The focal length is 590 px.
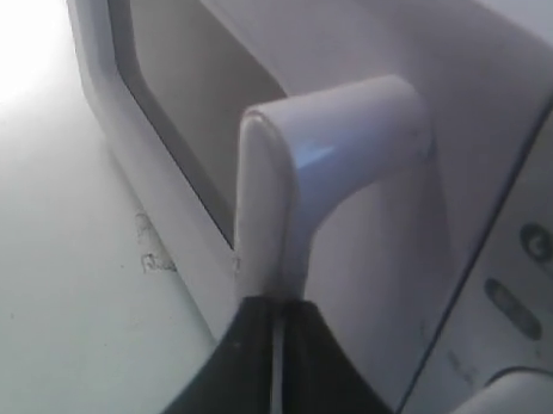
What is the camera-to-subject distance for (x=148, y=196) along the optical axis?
0.365m

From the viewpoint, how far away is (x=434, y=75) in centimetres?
11.0

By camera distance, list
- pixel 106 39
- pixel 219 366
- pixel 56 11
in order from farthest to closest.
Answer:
pixel 56 11, pixel 106 39, pixel 219 366

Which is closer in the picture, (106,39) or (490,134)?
(490,134)

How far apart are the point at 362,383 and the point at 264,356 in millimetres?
16

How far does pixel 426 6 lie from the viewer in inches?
4.23

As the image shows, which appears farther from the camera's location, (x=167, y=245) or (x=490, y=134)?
(x=167, y=245)

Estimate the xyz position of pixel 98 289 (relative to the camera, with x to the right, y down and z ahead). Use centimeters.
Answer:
(-10.7, 4.9, 35.7)

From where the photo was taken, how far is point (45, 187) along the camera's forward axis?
0.414 meters

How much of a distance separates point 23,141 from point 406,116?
40.2 cm

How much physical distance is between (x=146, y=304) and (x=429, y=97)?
273mm

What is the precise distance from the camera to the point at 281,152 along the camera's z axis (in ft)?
0.332

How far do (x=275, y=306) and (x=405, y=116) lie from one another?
4.4 centimetres

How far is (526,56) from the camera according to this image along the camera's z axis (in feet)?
0.301

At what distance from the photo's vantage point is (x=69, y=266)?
1.203ft

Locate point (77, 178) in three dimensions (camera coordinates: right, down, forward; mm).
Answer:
(-143, -21, 424)

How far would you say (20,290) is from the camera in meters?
0.351

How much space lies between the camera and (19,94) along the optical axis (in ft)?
1.609

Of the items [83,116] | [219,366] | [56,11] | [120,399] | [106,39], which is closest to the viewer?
[219,366]

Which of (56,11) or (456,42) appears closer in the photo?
(456,42)

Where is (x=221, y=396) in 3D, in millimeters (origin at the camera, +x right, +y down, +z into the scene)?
(-7, 26, 80)

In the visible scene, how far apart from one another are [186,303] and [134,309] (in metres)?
0.030

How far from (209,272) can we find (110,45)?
17.9 centimetres
